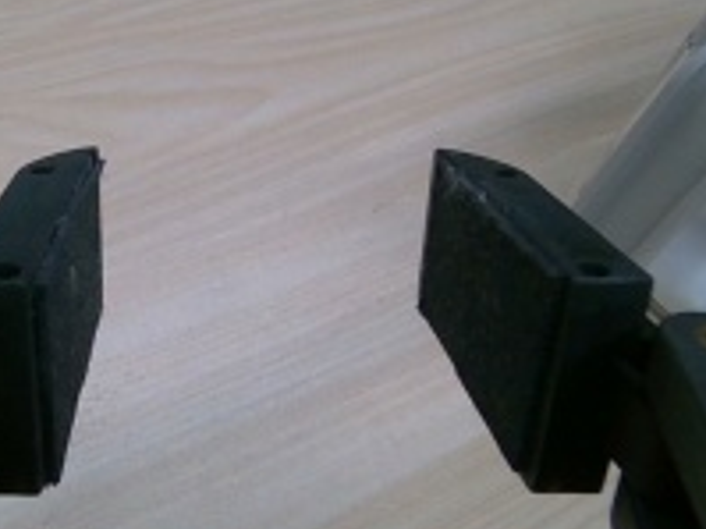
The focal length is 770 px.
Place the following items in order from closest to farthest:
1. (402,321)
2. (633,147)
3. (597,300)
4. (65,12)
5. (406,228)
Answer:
(597,300) < (633,147) < (402,321) < (406,228) < (65,12)

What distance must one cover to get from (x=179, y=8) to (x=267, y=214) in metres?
0.104

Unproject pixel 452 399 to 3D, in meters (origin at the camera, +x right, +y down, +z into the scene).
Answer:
(0.024, 0.034, 0.209)

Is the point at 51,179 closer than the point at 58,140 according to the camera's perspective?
Yes

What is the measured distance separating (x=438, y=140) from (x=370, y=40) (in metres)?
0.055

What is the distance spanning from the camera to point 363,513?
0.184 meters

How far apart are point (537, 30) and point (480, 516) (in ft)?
0.697

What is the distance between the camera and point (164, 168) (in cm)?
23.0

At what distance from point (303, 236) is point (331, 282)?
1.7 cm

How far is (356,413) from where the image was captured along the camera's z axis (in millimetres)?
199

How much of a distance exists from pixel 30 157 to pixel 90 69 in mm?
46

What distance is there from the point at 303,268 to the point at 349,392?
0.039 m

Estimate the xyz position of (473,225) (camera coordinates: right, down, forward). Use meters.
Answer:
(0.015, -0.005, 0.101)

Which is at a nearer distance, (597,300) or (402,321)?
(597,300)

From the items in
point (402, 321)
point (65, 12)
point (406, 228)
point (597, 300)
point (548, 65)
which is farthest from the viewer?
point (548, 65)

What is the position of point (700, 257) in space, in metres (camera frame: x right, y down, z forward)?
(0.103, -0.003, 0.253)

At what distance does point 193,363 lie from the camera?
19.4cm

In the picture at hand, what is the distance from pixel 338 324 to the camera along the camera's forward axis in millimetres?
213

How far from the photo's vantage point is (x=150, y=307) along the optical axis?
200mm

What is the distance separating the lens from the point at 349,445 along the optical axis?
0.193m

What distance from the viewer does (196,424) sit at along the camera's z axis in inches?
7.27

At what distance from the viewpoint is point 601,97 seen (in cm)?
31.0
